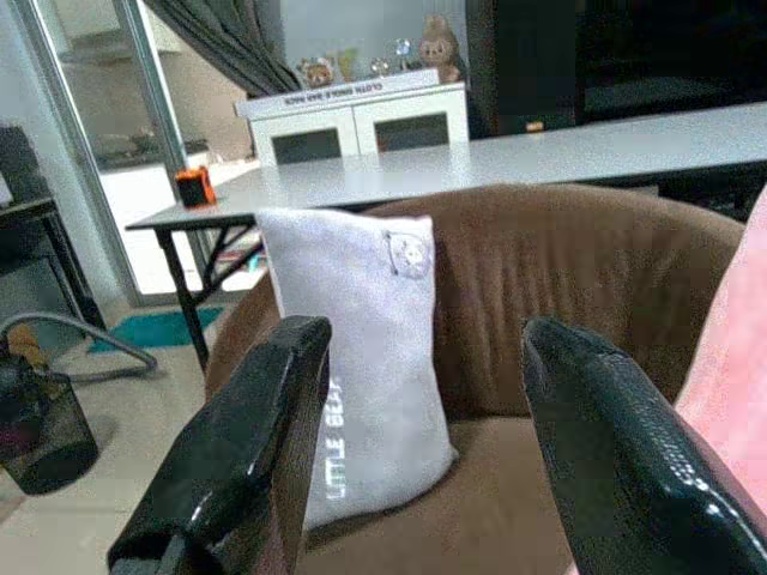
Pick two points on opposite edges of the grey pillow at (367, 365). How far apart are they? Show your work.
True size ≈ 39.0 cm
Edges: (343, 213), (391, 507)
Size in pixels = √((391 - 343)² + (507 - 213)²) = 298 px
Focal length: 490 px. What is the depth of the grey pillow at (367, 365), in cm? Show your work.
Distance = focal length · true size / size in pixels = 490 · 39.0 / 298 = 64.1 cm
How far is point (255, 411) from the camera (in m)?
0.07
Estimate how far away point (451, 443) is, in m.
0.77
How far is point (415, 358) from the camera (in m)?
0.65
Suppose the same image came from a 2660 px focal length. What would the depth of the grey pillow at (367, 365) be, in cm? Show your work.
Distance = focal length · true size / size in pixels = 2660 · 39.0 / 298 = 348.1 cm
